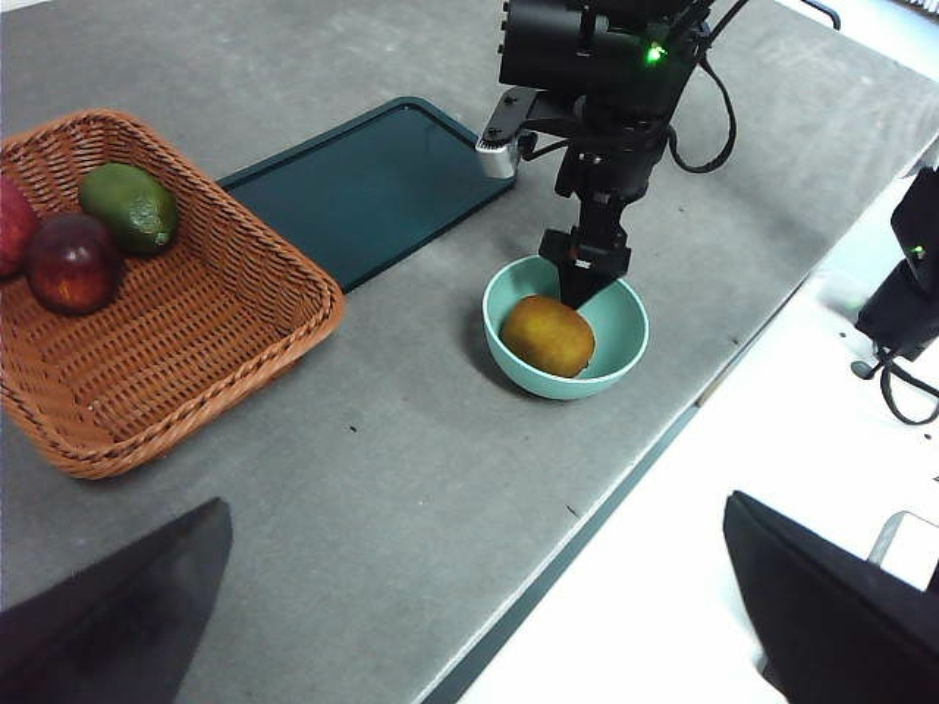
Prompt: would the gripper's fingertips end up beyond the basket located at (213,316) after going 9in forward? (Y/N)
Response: N

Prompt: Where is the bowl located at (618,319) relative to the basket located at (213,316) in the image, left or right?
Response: right

